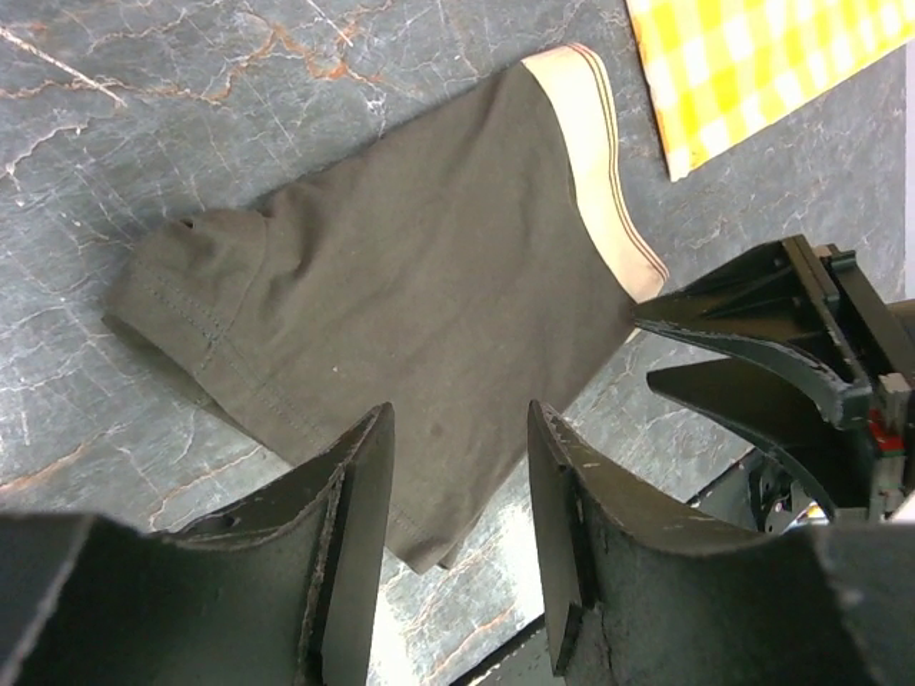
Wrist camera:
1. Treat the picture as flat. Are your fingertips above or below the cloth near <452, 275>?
below
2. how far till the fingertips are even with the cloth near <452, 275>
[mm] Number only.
113
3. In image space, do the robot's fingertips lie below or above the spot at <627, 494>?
above
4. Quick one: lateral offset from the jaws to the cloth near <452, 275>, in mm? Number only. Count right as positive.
-4
